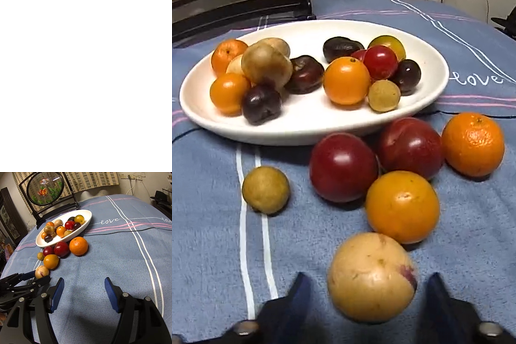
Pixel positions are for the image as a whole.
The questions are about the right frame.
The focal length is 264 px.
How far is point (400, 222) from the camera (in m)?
0.12
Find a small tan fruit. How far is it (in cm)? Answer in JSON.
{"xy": [266, 189], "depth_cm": 13.4}
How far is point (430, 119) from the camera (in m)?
0.21
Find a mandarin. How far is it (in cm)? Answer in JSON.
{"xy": [473, 144], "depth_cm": 15.5}
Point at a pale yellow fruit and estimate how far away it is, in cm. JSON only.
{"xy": [372, 277], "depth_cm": 10.2}
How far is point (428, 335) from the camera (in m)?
0.11
